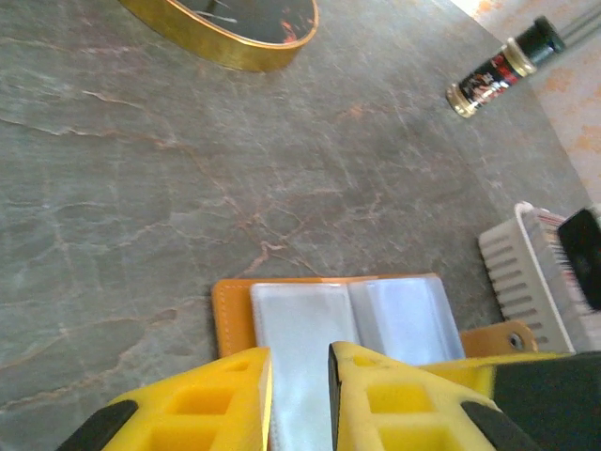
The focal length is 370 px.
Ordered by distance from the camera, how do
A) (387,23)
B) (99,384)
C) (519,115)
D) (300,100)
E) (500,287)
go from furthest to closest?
1. (519,115)
2. (387,23)
3. (500,287)
4. (300,100)
5. (99,384)

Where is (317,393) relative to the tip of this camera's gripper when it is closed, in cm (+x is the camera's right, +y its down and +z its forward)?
(0.8, 3.5, 5.9)

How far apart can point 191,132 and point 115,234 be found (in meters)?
0.07

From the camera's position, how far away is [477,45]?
584 millimetres

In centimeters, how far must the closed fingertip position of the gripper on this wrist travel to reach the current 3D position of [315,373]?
6.9

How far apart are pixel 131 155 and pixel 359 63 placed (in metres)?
0.23

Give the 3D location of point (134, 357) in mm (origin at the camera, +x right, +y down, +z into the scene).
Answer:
(-56, 46, 127)

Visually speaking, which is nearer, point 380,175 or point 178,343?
point 178,343

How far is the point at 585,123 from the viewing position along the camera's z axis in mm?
678

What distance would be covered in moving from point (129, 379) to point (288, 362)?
0.06 meters

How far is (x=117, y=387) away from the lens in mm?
121

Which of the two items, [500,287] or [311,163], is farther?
[500,287]

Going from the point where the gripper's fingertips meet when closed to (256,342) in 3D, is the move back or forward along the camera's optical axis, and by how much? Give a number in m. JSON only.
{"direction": "forward", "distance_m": 0.055}

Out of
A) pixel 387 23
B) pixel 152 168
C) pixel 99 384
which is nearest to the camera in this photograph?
pixel 99 384

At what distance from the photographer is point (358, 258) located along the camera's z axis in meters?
0.21

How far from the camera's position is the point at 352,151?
25.6 cm

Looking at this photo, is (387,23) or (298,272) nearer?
(298,272)

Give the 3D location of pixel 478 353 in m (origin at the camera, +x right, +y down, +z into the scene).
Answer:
(0.109, 0.076, 0.218)

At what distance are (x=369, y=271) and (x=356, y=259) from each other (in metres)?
0.01

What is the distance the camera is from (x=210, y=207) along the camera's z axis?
17.0cm

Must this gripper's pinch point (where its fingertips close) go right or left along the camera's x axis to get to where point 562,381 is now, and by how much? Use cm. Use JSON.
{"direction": "right", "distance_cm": 8.1}

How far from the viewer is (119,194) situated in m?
0.15

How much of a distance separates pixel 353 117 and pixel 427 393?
0.776 feet

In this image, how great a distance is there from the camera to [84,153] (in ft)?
0.48

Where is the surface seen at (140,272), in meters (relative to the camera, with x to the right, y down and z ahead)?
(-0.059, 0.017, 0.140)

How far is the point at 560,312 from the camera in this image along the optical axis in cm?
24.7

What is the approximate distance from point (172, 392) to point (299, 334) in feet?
0.30
